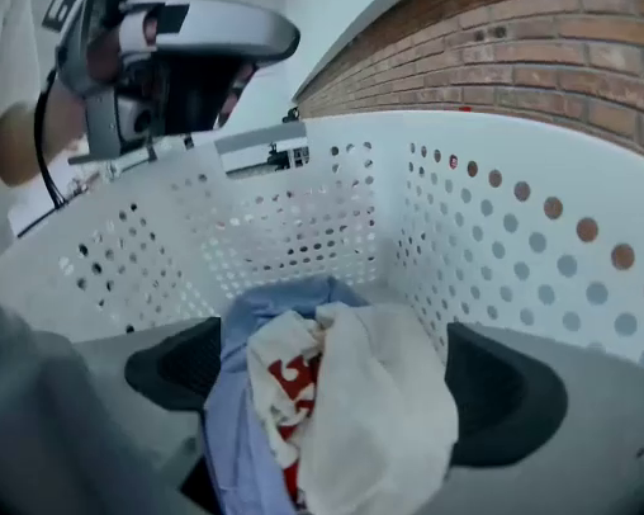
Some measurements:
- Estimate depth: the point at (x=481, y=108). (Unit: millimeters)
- About 350 mm from the camera.
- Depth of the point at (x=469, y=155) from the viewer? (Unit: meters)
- About 0.08 m from the camera.
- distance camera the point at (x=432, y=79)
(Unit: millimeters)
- Looks like 447 mm.
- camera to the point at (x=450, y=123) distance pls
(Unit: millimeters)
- Approximately 86 mm.
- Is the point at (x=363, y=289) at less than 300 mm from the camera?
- yes
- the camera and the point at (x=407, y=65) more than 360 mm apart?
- yes
